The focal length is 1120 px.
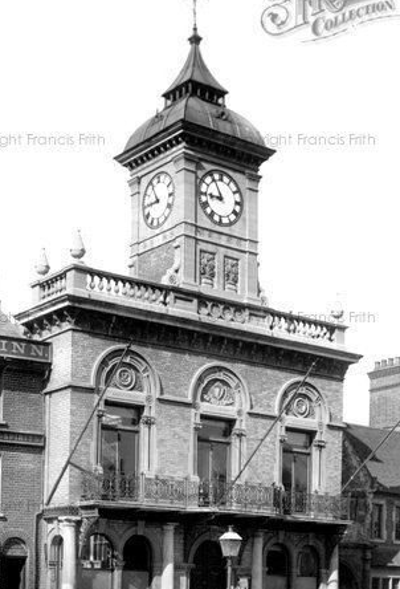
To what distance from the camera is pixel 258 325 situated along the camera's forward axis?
33730mm

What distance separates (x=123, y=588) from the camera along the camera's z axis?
29465 mm

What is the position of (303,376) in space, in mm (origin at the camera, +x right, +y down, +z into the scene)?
(3213, 2518, 34641)

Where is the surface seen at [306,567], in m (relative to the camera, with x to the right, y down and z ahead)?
(3.24, 8.26, 33.90)

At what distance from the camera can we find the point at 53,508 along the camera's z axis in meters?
29.1

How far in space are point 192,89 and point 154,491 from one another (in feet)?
41.6

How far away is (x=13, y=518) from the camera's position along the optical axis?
29.3m

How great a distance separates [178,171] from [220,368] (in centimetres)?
606

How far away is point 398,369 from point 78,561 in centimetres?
2423

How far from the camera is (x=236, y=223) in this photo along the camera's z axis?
3484 centimetres

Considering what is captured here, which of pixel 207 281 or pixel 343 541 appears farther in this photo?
pixel 343 541

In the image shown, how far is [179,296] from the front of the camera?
32.0 meters

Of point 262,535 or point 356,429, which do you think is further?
point 356,429

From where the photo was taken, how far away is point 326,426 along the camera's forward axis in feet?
114

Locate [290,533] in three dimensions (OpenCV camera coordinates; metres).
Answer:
(2.70, 7.10, 33.19)

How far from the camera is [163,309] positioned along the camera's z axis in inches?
1235

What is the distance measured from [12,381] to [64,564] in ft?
16.7

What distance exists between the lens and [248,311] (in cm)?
3345

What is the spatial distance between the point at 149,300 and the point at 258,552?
7.82 m

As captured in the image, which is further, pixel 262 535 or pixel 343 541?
pixel 343 541

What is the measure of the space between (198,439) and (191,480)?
55.7 inches
